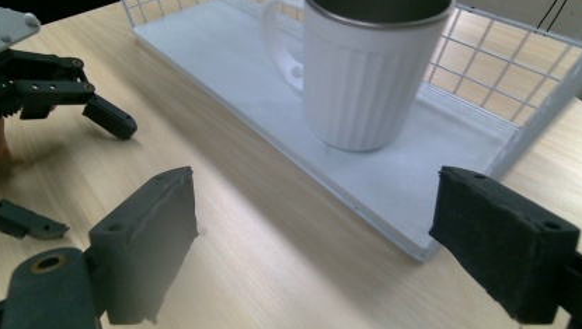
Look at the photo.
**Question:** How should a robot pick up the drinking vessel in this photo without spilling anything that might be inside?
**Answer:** Grip it firmly by its handle or around its sides, and keep it upright while lifting it slowly.

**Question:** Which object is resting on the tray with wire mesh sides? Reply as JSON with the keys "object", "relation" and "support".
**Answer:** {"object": "white mug", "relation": "on", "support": "tray with wire mesh sides"}

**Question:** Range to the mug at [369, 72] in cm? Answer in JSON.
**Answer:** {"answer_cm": 17.5}

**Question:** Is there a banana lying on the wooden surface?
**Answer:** No, there is no banana on the wooden surface.

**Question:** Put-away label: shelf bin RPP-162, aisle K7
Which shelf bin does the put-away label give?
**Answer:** Shelf bin RPP-162

